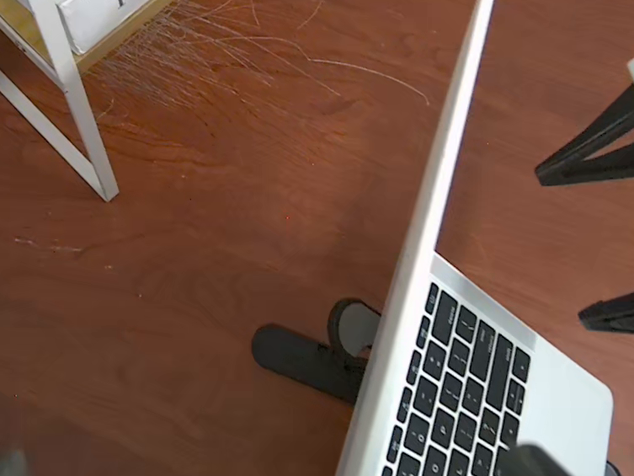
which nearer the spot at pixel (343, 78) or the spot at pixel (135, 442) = spot at pixel (135, 442)
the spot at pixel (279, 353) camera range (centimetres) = 43.3
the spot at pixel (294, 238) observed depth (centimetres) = 46.1
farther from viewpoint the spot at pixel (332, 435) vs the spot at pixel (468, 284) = spot at pixel (332, 435)
